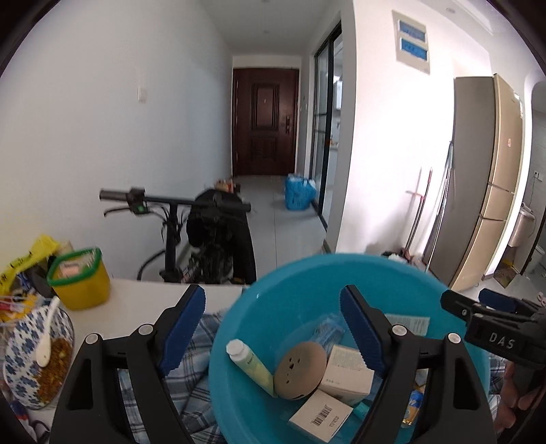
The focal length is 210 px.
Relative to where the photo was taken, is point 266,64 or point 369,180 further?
point 266,64

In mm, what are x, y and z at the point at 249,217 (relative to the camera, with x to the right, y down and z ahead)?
(-267, -151, 2425)

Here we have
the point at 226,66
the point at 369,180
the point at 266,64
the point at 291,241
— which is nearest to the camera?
the point at 369,180

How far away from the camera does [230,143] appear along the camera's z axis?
356.4cm

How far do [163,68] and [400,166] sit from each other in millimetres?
1794

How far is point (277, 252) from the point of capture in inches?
71.80

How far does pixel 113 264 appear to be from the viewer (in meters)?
0.779

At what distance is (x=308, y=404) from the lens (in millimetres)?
164

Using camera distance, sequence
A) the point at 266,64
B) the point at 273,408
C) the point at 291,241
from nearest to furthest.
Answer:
the point at 273,408 < the point at 291,241 < the point at 266,64

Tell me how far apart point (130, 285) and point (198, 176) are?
1.848 metres

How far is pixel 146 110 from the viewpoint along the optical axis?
0.907 m

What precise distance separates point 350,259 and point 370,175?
1.220 meters

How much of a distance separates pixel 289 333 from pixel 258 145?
3880mm

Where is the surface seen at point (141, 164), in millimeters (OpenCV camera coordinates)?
(-747, -375, 983)

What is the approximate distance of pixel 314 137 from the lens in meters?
2.712

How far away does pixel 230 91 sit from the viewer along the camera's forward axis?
121.21 inches

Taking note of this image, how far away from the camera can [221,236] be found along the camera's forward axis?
109.7cm

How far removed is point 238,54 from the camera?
2.752 m

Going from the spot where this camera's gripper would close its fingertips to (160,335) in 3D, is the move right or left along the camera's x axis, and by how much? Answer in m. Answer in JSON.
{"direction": "left", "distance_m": 0.046}

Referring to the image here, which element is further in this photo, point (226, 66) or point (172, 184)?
point (226, 66)

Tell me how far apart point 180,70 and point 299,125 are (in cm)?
255.6

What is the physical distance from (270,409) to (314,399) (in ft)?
0.174

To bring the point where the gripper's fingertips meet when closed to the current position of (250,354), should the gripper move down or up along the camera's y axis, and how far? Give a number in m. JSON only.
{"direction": "down", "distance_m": 0.081}

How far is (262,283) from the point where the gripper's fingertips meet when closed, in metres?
0.140

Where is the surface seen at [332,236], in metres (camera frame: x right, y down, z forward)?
(0.493, 0.048, 1.691)

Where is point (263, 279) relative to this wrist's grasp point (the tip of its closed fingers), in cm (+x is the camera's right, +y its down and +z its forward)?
(-1.1, 2.9, 14.2)
